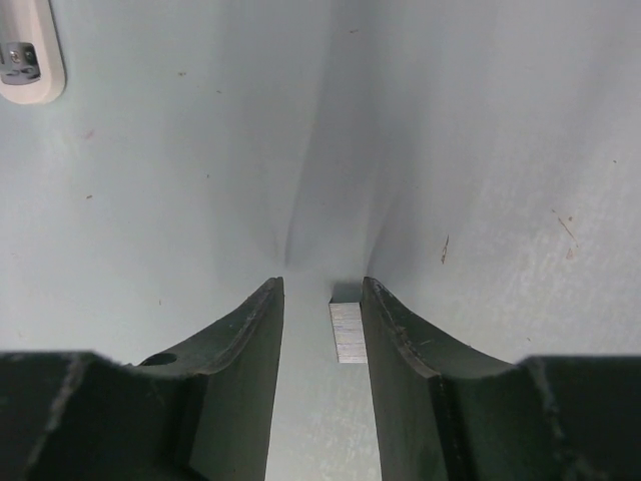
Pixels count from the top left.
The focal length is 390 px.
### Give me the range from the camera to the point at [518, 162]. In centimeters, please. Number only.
12.2

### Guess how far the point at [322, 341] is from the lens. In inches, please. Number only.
6.3

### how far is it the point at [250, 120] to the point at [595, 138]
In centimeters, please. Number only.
11.0

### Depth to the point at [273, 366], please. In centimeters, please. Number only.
12.1

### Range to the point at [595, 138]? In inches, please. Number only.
4.5

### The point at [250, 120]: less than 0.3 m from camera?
yes

